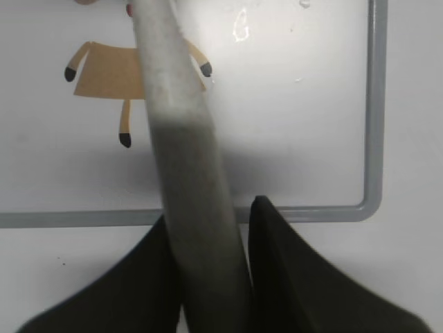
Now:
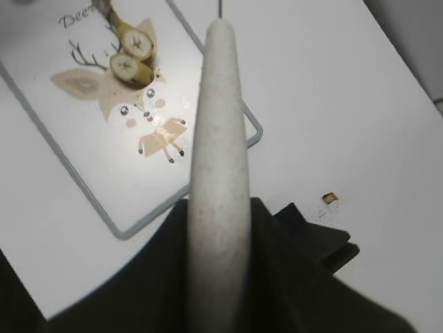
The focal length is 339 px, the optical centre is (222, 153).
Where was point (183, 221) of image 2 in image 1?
on the gripper
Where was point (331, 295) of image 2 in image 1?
on the gripper
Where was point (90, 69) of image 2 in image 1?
hidden
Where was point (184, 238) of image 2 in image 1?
on the gripper
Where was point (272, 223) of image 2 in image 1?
on the gripper
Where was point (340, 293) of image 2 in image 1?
on the gripper
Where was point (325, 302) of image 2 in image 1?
on the gripper
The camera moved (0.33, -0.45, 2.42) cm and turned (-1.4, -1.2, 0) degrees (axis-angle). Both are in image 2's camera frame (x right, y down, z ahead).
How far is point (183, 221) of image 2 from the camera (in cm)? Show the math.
Match in image 1: it moves with the camera, so can't triangulate
Depth by eye ≈ 9.9 cm
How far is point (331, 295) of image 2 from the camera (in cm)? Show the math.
Match in image 1: it moves with the camera, so can't triangulate
Depth by eye ≈ 6.6 cm
